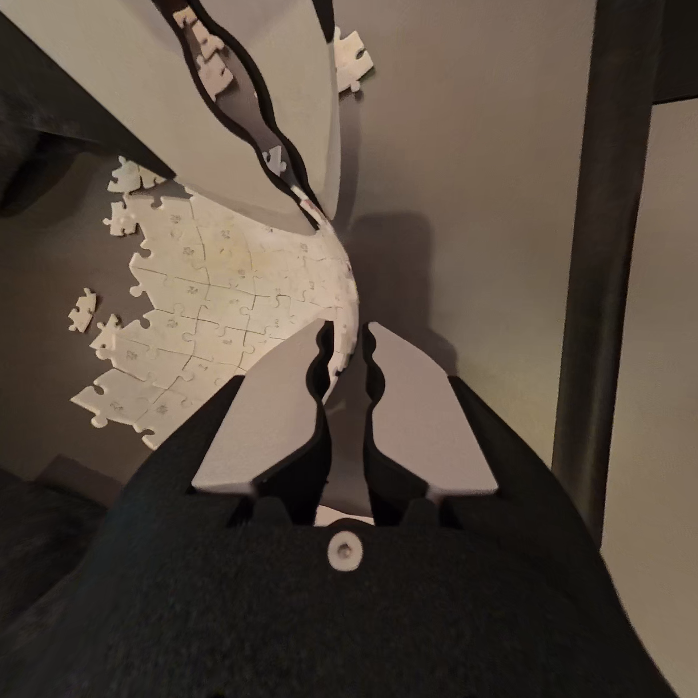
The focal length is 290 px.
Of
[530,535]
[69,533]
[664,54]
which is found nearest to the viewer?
[530,535]

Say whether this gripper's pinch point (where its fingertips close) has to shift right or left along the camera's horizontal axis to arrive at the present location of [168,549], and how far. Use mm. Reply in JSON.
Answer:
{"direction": "left", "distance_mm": 32}

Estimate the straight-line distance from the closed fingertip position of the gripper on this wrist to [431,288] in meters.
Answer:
0.058

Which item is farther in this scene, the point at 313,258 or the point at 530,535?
the point at 313,258

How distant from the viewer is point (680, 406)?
132 millimetres

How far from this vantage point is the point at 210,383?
0.173 metres

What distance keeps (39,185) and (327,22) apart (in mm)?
357

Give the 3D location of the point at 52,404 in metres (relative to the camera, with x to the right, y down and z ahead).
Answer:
(-0.292, 0.055, 0.288)

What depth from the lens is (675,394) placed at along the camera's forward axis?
0.435 ft

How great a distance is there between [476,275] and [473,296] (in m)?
0.011

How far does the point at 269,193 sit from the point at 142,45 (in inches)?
1.72

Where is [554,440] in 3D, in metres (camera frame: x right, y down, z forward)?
(0.105, 0.047, 0.149)

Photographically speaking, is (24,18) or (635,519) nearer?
(24,18)

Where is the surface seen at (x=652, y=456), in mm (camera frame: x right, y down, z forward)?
(141, 50, 136)

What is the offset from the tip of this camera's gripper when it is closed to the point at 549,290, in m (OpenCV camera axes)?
(0.101, -0.019, 0.004)

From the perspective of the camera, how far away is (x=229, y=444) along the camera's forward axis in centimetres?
7.1

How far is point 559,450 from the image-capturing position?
0.149m

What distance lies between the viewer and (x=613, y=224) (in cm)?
13.8

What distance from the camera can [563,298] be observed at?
0.478 ft

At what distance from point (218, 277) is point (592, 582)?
0.188 meters

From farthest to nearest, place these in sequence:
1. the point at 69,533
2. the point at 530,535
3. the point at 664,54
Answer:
the point at 69,533
the point at 664,54
the point at 530,535

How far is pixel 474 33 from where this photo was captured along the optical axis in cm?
15.3

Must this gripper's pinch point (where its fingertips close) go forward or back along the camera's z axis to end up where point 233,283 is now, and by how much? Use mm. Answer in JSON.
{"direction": "forward", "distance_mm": 31}

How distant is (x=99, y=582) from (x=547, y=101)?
0.232 metres

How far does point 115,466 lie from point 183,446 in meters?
0.267

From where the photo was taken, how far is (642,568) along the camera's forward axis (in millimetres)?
139
